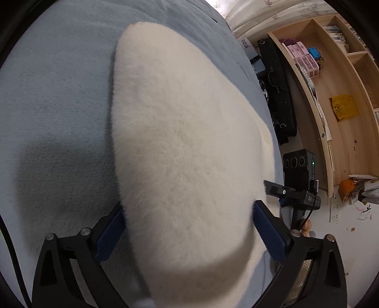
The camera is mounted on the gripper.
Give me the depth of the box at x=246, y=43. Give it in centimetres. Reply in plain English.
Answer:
In this image, the depth of the box at x=246, y=43 is roughly 79.4 cm.
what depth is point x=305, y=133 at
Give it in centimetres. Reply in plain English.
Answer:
From the look of it, point x=305, y=133 is 74.5 cm from the camera.
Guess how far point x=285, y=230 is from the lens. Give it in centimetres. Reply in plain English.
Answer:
In this image, the depth of point x=285, y=230 is roughly 6.8 cm.
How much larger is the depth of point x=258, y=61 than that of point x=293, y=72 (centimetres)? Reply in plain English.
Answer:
The extra depth of point x=258, y=61 over point x=293, y=72 is 12.9 cm.
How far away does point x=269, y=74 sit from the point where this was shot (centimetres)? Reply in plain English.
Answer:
The range from the camera to point x=269, y=74 is 71.5 cm.
